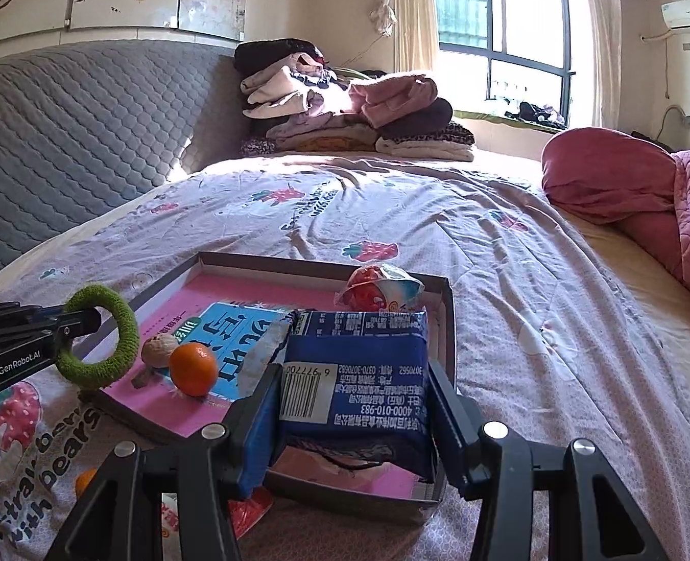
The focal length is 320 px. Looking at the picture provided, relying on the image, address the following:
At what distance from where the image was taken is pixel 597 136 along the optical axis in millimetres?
504

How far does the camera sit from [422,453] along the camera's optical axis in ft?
0.27

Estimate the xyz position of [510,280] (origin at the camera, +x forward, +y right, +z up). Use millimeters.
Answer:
(336, 197, 1)

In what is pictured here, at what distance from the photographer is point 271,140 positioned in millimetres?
1248

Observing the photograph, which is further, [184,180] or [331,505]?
[184,180]

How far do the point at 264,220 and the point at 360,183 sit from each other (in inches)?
10.39

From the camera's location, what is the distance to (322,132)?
119.2 cm

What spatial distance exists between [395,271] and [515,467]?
22.0cm

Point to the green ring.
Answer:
(124, 320)

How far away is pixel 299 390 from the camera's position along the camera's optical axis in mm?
96

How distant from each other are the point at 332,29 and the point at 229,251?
271.4 centimetres

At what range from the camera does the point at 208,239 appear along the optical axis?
0.46 m

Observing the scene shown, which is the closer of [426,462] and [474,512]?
[426,462]

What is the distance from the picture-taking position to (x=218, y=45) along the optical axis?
1.25 meters

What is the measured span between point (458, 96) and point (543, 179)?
2601 millimetres

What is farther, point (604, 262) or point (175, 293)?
point (604, 262)

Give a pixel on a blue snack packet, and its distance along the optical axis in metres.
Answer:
(359,371), 0.098 metres

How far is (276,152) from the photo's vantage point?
124.6 cm

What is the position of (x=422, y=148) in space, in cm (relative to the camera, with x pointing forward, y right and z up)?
(106.0, 28.0, 48.8)
